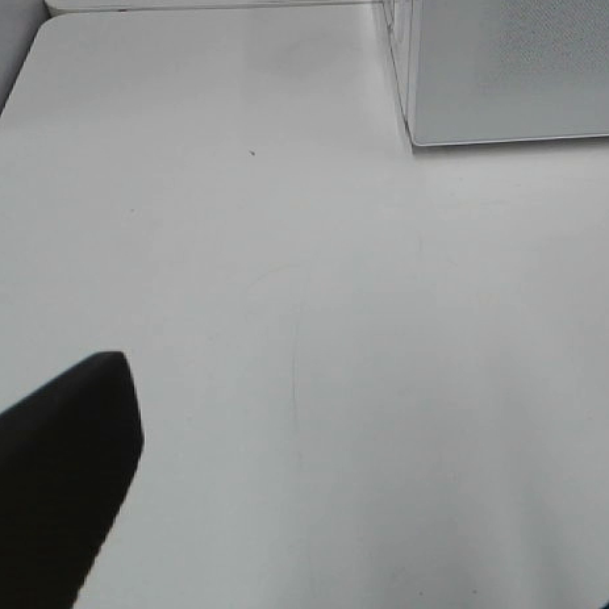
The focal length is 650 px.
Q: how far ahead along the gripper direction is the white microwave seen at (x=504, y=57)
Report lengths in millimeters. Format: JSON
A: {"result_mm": 405}
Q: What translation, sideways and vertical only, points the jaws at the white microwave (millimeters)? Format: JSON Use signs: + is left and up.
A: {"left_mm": -89, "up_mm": 44}
